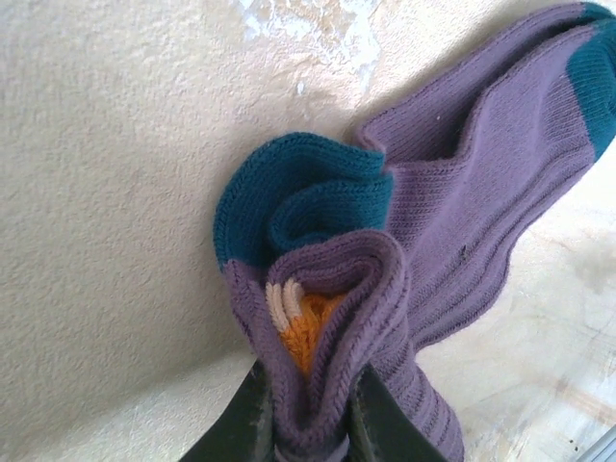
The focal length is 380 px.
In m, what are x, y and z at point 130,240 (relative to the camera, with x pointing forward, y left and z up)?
(0.080, 0.037, -0.002)

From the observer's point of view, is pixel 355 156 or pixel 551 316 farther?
pixel 551 316

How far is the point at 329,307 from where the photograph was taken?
8.7cm

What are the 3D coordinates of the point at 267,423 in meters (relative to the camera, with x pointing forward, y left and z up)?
(0.063, 0.006, -0.033)

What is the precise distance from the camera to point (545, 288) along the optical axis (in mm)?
214

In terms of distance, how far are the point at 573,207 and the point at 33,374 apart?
0.809 feet

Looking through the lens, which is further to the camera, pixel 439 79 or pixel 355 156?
pixel 439 79

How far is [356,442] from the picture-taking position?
0.208 ft

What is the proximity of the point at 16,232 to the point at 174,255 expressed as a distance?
0.097 ft

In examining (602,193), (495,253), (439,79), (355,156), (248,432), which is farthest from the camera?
(602,193)

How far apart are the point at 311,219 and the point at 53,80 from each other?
0.060m

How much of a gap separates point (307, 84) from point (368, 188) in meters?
0.030

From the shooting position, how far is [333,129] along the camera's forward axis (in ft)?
0.334

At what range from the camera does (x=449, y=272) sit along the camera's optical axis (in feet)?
0.465

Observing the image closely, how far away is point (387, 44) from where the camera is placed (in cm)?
10.5

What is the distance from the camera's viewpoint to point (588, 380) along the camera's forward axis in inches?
12.67

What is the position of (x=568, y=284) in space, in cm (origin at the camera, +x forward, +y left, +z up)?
(23.4, -16.7, -3.5)

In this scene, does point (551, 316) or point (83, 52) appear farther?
point (551, 316)

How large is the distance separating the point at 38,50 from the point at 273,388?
0.073 m

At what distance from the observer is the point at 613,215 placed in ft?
0.814

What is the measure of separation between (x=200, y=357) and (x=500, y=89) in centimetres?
12.4

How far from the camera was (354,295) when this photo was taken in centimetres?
8.5

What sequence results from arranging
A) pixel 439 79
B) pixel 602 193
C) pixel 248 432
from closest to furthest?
1. pixel 248 432
2. pixel 439 79
3. pixel 602 193
